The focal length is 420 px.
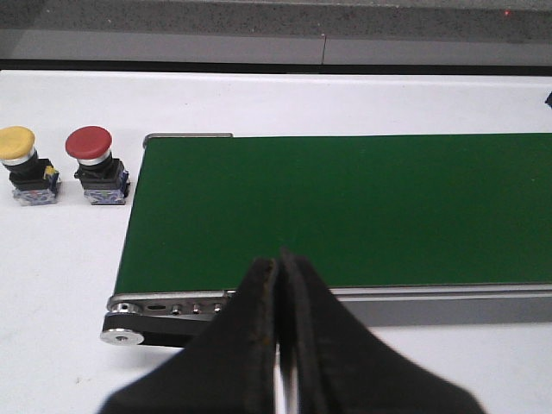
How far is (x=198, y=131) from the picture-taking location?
48.4 cm

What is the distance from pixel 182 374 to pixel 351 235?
264 millimetres

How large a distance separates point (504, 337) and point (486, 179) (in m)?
0.129

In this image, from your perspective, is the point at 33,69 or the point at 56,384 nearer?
the point at 56,384

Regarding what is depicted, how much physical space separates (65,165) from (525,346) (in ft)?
1.509

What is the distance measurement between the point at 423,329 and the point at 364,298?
81 millimetres

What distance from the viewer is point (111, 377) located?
1.043 feet

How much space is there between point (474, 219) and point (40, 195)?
15.16 inches

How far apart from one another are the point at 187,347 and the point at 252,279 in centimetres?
3.0

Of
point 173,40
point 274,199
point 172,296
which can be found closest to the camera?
point 172,296

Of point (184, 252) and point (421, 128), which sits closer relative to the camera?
point (184, 252)

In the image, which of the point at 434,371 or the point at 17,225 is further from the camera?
the point at 17,225

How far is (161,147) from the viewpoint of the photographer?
372 millimetres

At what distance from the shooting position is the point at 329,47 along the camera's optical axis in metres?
0.535

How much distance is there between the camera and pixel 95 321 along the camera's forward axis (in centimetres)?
34.4

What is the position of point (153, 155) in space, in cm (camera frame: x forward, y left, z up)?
(36.7, 10.7, 2.8)

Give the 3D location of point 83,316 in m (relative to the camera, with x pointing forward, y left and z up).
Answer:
(0.346, 0.157, -0.104)

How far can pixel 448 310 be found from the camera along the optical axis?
14.14 inches

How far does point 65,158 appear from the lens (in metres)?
0.455

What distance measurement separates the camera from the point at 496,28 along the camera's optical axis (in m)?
0.513

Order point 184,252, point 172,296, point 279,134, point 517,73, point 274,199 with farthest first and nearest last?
point 517,73
point 279,134
point 274,199
point 184,252
point 172,296

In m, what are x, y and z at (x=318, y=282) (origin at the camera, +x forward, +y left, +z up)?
(0.099, -0.010, -0.022)

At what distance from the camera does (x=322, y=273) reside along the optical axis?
0.301m
